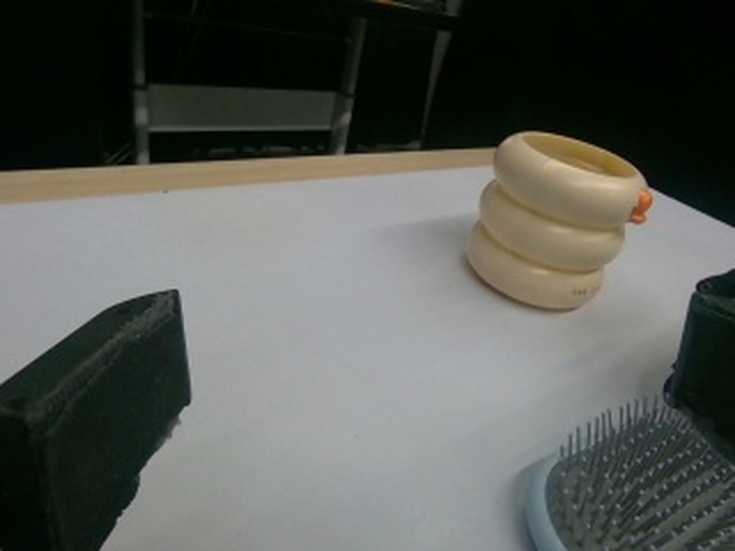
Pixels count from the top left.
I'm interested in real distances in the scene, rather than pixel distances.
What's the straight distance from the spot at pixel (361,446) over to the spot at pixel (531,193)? 7.3 inches
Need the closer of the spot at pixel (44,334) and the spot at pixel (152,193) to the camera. The spot at pixel (44,334)
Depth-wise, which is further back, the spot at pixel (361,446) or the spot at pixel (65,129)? The spot at pixel (65,129)
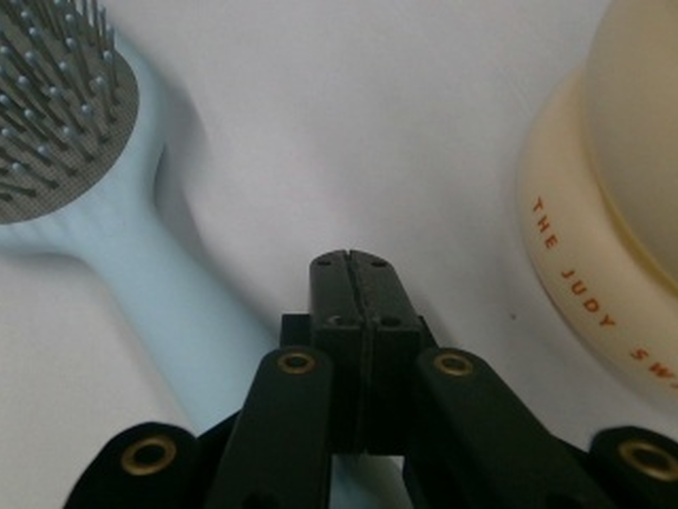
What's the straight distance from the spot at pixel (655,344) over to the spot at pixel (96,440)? 4.9 inches
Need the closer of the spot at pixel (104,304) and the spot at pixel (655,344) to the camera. The spot at pixel (655,344)
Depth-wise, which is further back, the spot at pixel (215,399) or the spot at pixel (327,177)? The spot at pixel (327,177)
